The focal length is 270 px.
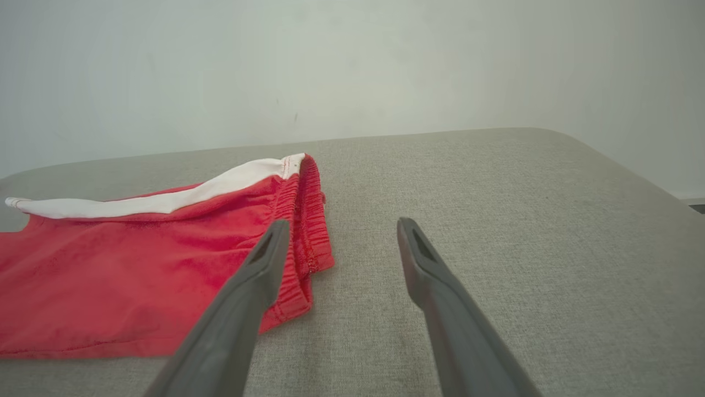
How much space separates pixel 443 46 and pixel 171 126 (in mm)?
601

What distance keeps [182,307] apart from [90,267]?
10.7 centimetres

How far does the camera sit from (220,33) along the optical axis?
0.50 meters

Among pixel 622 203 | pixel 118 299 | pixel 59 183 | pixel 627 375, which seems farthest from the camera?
pixel 59 183

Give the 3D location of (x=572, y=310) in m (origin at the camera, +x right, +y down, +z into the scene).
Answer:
(0.139, 0.057, 0.167)

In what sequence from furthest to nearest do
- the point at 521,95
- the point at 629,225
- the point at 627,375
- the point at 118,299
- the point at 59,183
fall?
the point at 521,95 → the point at 59,183 → the point at 629,225 → the point at 118,299 → the point at 627,375

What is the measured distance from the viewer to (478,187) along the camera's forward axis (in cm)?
27.5

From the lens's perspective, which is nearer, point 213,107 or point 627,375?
point 627,375

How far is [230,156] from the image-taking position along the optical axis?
0.39 m

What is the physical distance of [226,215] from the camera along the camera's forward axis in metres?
0.24

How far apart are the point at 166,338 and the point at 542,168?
38.9cm

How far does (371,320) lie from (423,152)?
0.25 metres

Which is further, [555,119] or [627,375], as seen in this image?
[555,119]

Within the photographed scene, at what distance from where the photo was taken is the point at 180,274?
20.3cm

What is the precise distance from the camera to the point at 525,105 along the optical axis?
558 mm

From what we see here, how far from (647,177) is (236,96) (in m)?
0.98

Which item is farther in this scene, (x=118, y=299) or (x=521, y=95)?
(x=521, y=95)

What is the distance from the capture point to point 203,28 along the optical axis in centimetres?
49.4

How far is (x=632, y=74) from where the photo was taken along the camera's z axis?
1.679ft

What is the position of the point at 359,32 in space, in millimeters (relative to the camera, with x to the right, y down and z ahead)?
(10, -351, 497)

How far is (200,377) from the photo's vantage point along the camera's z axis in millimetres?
55

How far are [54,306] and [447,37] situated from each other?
0.65 metres

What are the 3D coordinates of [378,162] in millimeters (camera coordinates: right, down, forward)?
(31, -72, 335)
